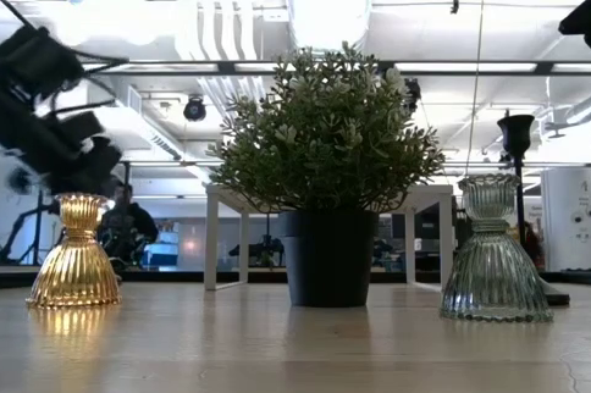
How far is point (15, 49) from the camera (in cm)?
45.3
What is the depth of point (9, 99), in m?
0.44
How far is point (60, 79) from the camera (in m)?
0.48
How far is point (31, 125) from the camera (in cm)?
45.9
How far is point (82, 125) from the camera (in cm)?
51.7
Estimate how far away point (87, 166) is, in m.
0.46
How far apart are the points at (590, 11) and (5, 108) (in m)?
0.63
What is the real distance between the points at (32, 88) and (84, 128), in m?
0.07
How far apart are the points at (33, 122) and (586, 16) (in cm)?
61.4
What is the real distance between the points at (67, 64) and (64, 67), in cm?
0.6
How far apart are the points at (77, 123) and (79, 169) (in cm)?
8.9
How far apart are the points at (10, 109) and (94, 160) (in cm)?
10.0
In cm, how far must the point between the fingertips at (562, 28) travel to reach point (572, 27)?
1.0
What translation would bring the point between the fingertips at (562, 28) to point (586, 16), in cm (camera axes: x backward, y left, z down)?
1.5, -1.6, -0.5
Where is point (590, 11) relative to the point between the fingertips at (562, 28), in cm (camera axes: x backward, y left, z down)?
1.6, -1.9, -1.0
